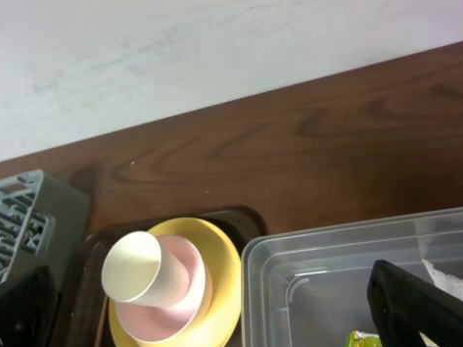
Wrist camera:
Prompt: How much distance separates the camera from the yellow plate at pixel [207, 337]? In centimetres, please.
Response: Approx. 34.2 cm.

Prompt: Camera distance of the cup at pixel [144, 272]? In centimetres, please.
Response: Approx. 33.8 cm.

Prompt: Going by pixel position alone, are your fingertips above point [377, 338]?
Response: Yes.

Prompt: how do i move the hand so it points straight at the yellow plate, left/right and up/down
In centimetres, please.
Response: Right: 0.0 cm / down: 23.1 cm.

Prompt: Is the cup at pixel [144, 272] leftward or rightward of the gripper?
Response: Left.

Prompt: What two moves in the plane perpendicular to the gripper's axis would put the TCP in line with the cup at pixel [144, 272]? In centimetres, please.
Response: Left: 6.7 cm / down: 16.5 cm.

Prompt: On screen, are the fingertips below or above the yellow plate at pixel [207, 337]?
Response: Above.

